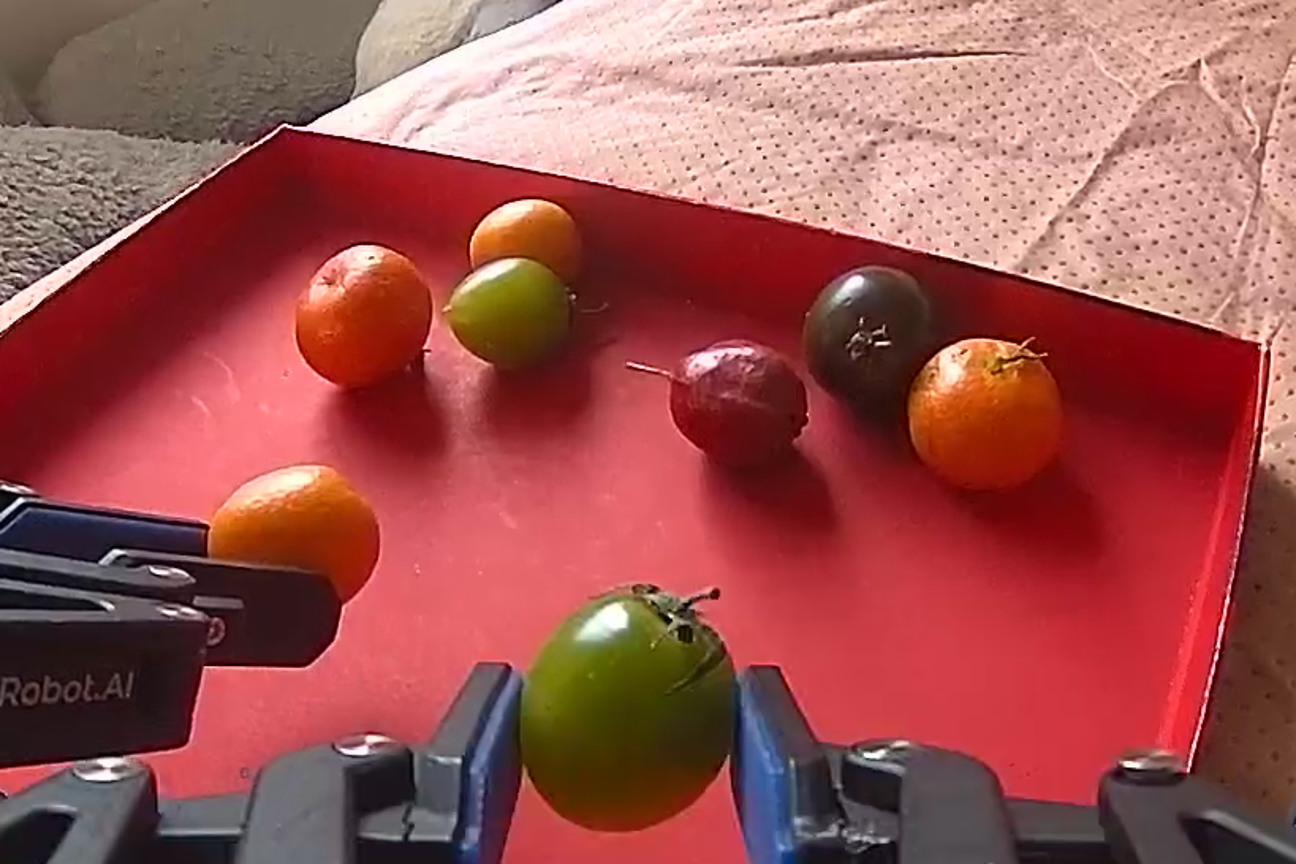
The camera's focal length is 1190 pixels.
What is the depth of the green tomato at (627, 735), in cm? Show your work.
Actual size: about 2.9 cm
Edge pixels: (627, 586), (627, 831)
Apparent size = 831 - 586 = 245 px
Depth = focal length * actual size / apparent size = 1190 * 2.9 / 245 = 14.1 cm
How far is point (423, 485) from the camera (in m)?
0.308
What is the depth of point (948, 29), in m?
0.464
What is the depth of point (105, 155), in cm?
85.7
